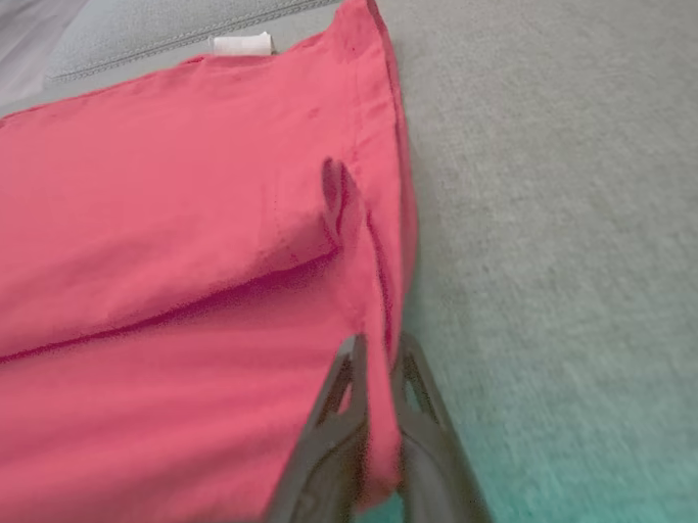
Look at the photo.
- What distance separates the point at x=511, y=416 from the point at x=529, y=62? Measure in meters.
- 0.146 meters
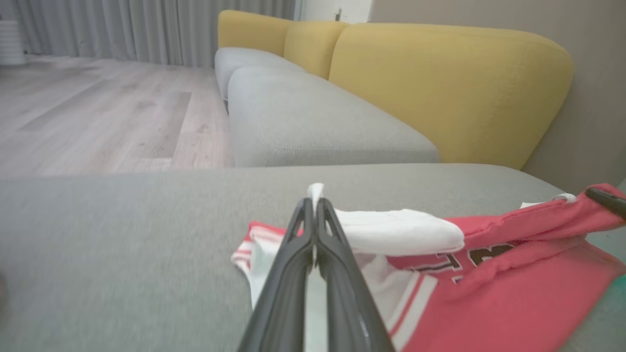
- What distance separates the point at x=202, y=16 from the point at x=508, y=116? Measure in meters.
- 3.316 meters
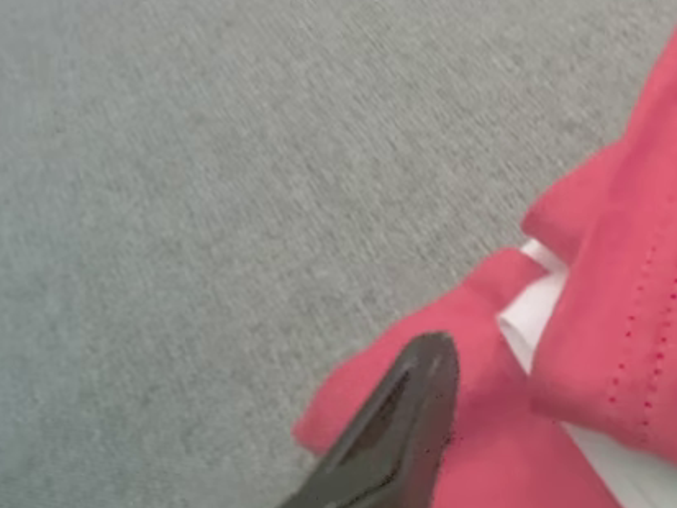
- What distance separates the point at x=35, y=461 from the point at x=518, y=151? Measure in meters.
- 0.115 meters
